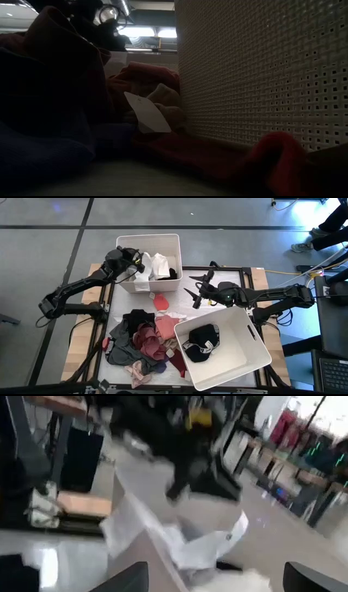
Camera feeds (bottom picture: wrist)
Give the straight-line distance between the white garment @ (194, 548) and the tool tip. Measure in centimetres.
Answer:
27.8
